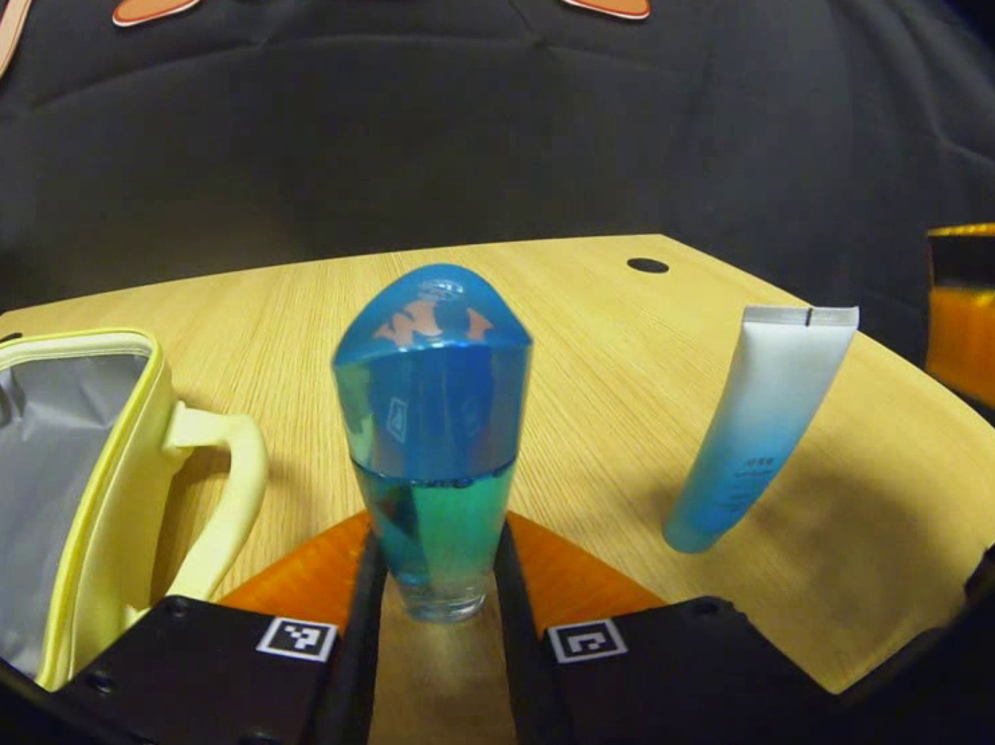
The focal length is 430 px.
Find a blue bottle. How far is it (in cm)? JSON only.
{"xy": [429, 363], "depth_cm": 7.4}
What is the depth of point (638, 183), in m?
0.575
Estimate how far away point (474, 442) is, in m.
0.082
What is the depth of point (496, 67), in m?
0.427
